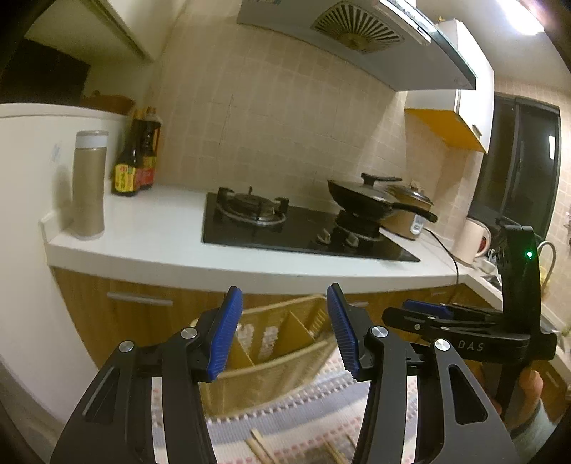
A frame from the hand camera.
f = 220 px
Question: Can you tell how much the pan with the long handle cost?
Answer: No, I can't tell its price.

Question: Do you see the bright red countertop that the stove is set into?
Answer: I see the countertop around the stove, but it is white, not red.

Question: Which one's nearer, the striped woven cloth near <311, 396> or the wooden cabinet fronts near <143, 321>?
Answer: The striped woven cloth.

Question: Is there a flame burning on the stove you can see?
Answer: No, no flame is visible.

